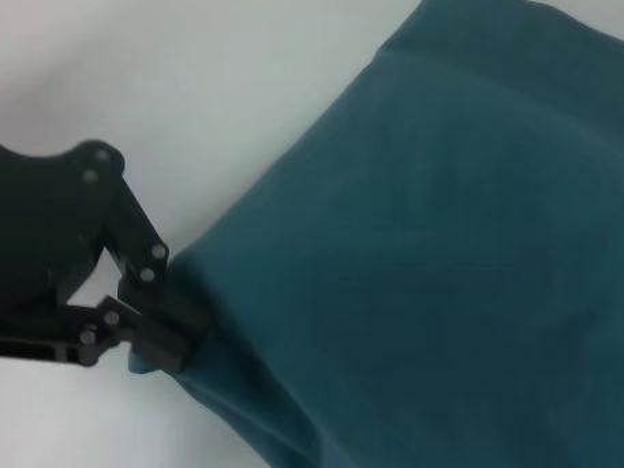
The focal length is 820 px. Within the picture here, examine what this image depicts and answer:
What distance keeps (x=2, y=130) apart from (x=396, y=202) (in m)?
0.217

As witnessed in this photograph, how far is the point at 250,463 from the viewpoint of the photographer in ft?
1.093

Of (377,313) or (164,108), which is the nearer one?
(377,313)

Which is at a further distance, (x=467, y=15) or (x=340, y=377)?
(x=467, y=15)

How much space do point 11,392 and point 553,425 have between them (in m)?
0.233

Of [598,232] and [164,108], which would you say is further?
[164,108]

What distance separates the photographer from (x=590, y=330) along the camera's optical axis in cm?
32.2

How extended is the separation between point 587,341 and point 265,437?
13.3 centimetres

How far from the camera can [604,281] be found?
0.330 metres

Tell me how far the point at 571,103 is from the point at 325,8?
13.6 cm

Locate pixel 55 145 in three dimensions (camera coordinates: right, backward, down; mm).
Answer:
(-129, -428, -44)

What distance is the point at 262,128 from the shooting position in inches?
15.95

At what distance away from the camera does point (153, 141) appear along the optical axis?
417 mm

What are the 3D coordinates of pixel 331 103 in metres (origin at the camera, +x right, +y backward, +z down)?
(0.009, -0.405, -0.064)

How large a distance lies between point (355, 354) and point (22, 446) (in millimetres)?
151

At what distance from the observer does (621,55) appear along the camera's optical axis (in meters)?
0.381

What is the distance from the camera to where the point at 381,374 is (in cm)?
32.5

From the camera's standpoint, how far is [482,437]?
30.8cm

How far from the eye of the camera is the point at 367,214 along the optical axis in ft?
1.193

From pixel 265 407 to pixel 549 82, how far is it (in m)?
0.198

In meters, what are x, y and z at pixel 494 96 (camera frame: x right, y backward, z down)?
(0.084, -0.382, -0.063)
